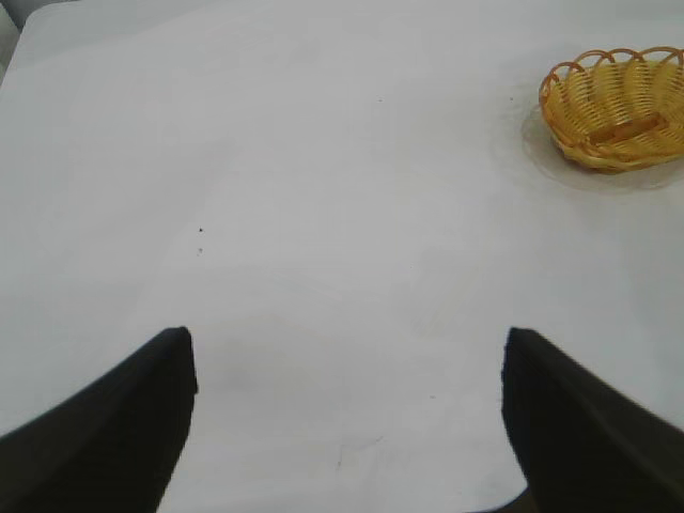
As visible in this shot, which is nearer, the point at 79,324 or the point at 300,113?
the point at 79,324

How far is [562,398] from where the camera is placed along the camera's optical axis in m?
0.094

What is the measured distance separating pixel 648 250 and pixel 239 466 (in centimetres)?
32.0

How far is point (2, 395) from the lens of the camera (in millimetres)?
354

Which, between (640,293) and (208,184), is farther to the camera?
(208,184)

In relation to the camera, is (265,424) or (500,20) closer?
(265,424)

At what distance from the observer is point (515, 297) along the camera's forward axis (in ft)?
1.269

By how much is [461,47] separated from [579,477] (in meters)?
0.525

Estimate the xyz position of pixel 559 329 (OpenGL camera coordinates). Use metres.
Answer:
(0.141, -0.059, -0.372)

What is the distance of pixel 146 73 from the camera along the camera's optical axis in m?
0.539

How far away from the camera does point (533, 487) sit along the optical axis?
10.8 cm

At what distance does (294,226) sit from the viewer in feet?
1.403

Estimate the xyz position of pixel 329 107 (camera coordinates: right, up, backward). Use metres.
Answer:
(-0.018, 0.124, -0.506)

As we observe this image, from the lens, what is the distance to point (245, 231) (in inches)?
16.74

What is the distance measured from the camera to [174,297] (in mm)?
393

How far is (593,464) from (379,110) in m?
0.445

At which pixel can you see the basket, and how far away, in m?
[617, 106], 0.467 m

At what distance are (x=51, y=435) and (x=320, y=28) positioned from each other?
557 millimetres
